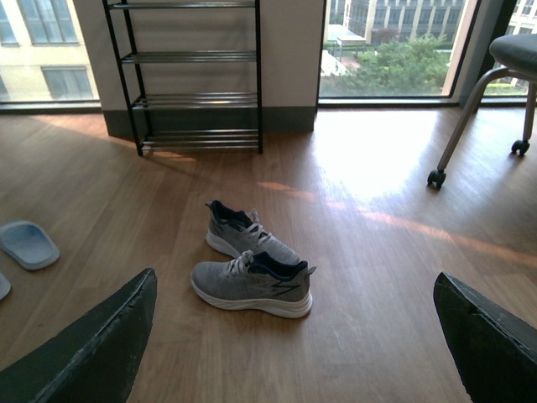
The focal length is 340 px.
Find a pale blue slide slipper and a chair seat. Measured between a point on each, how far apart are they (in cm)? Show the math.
Pale blue slide slipper: at (25, 241), depth ≈ 87.0 cm
Chair seat: at (513, 50), depth ≈ 87.7 cm
Gap across the image ≈ 138.4 cm
Depth gap = 87.7 - 87.0 = 0.7 cm
Straight-line distance = sqrt(gap across the image^2 + depth gap^2) = sqrt(138.4^2 + 0.7^2) = 138.4 cm
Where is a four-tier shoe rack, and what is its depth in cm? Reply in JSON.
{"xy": [243, 138], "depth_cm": 144.1}
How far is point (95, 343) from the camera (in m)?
0.069
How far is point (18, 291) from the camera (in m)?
0.745
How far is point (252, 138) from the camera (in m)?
1.441
